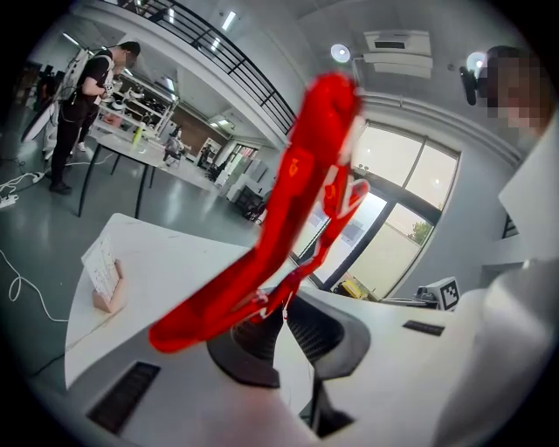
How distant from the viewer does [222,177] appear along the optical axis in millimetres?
5266

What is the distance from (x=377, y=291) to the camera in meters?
2.025

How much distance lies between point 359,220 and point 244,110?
156.72 inches

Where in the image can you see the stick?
(288,210)

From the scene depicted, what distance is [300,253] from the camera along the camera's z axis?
3.175 metres

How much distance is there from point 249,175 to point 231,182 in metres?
0.823

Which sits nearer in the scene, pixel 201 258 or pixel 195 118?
pixel 201 258

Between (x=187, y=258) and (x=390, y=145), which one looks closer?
(x=187, y=258)

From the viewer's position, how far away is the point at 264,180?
4254 millimetres

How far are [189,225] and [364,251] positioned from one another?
3.224 metres

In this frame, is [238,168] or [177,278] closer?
[177,278]

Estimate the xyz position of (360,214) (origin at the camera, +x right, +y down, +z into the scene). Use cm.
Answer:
(171.9, -18.3, 263.0)

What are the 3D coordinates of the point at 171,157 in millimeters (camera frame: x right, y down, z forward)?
(-4055, -2418, 3770)

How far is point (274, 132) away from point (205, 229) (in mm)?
3532

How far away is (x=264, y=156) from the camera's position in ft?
15.399

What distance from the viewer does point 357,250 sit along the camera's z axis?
2468 mm

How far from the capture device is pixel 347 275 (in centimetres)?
248.9

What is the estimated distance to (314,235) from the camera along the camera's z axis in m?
3.114
